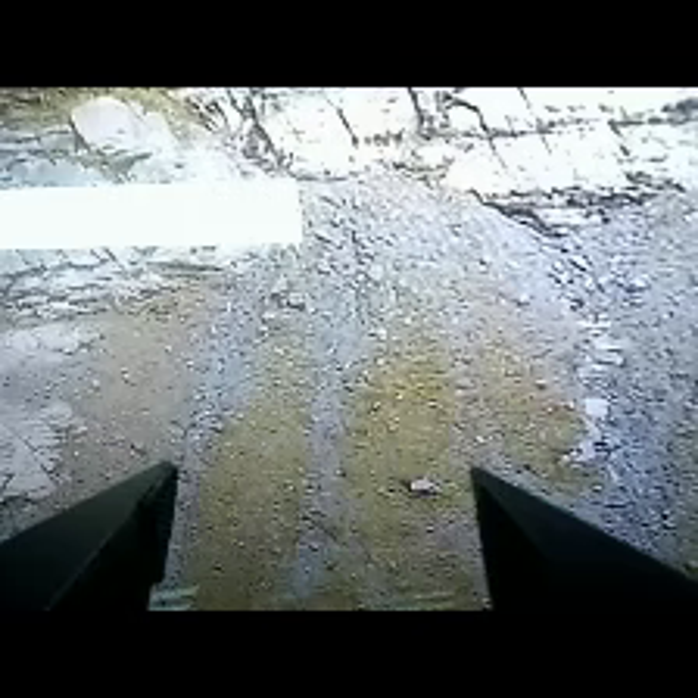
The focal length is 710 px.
From where the picture was taken, the spot at pixel (123, 549) is about 13.3 centimeters away.
Measured from the camera, the farther of the spot at pixel (148, 534) and the spot at pixel (45, 543) is the spot at pixel (148, 534).
The spot at pixel (565, 525) lies at roughly 13.1 centimeters from the camera.
The spot at pixel (104, 537) lies at roughly 12.4 centimeters from the camera.
